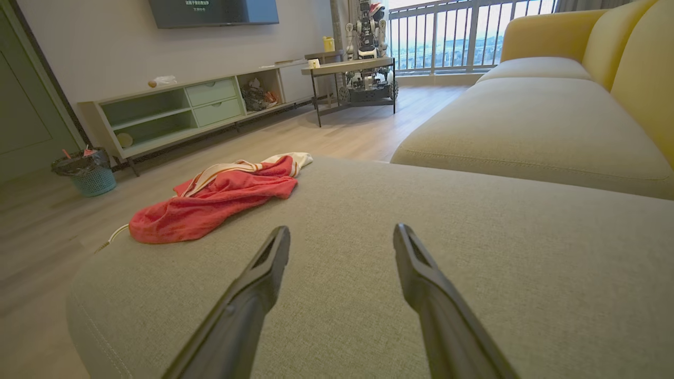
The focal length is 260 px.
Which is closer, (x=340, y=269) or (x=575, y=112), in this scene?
(x=340, y=269)

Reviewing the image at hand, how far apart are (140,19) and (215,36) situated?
60.2 cm

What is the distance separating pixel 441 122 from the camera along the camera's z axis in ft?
2.43

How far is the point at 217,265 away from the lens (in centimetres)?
30.1

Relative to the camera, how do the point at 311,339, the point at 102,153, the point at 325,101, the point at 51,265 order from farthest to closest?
the point at 325,101, the point at 102,153, the point at 51,265, the point at 311,339

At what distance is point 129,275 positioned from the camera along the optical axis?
0.32 meters

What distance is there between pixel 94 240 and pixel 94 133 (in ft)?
3.57

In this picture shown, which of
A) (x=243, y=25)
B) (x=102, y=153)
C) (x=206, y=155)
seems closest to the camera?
(x=102, y=153)

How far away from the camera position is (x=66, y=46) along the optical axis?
61.58 inches

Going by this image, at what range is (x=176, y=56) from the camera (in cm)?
208.9

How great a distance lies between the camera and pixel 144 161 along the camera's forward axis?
2.04 meters

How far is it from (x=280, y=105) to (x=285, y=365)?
2734 millimetres

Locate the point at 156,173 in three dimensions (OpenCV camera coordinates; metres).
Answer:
(-1.267, -0.261, 1.800)

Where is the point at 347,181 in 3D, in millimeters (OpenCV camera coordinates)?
(16, -48, 435)

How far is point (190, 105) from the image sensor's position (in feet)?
6.36

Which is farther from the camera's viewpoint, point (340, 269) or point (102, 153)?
point (102, 153)

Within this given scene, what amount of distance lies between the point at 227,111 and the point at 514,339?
2458 mm

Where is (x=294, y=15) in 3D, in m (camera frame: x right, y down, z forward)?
(-0.486, -2.224, 2.916)

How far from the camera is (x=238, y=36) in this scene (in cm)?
246.7

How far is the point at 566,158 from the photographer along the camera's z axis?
19.64 inches

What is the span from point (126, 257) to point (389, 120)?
86.16 inches

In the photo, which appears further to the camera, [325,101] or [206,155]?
[325,101]

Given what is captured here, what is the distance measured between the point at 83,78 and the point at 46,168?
726mm
